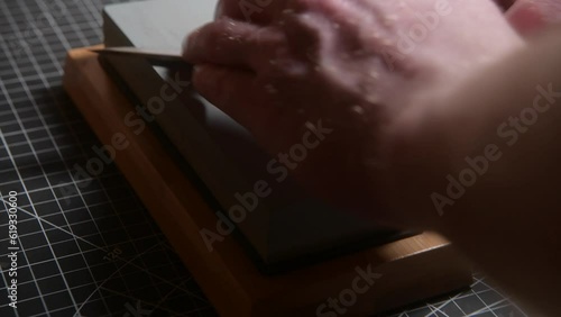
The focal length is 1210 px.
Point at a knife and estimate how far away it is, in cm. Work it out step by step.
Pixel: (145, 54)
Edges: (90, 50), (187, 63)
Apparent span = sqrt((187 - 90)^2 + (63 - 50)^2) = 98 px
Physical span ≈ 6.5 cm
Distance from the camera = focal length * physical span / apparent span = 1210 * 6.5 / 98 = 80.3 cm
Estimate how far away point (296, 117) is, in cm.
65.3
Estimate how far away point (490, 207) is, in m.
0.627
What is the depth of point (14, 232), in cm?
78.0
